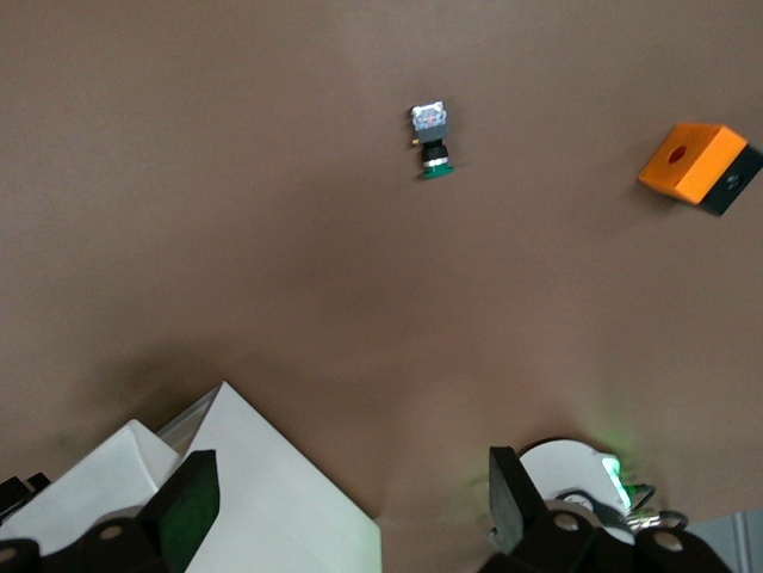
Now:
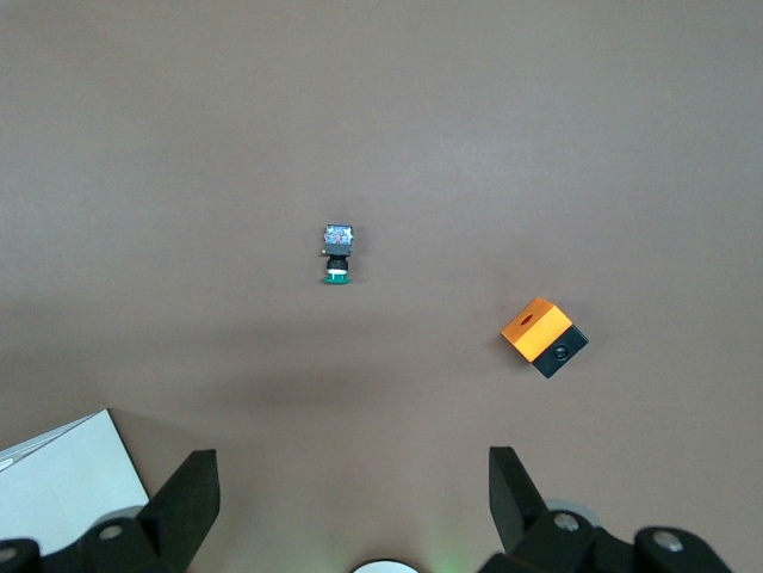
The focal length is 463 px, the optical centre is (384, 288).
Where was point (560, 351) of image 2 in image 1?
[732, 180]
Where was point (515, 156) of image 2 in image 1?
out of view
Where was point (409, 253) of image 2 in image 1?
[514, 114]
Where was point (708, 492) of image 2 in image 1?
out of view
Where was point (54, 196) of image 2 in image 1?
[76, 170]
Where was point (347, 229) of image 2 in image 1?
[438, 106]
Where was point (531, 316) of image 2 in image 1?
[684, 149]
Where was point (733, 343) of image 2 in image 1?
out of view
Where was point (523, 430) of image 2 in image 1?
[675, 278]
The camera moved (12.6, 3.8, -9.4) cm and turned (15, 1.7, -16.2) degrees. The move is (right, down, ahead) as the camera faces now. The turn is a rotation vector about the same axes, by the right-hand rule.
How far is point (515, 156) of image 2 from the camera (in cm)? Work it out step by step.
In image 1: out of view, so can't triangulate
Estimated depth ≈ 62.4 cm
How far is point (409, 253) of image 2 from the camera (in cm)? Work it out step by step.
In image 1: (514, 114)
Lens distortion: small
With the camera's turn undone = (514, 114) rotated by (-15, -1.7, 16.2) degrees = (518, 280)
Parallax in x = 518 - 409 = 109 px
Pixels from centre = 518 - 384 = 134 px
Depth = (focal length · move right - pixels from centre · move ahead) / parallax = (463 · 12.6 - 134 · (-9.4)) / 109 = (5833.8 - (-1259.6)) / 109 = 7093.4 / 109 = 65.1 cm
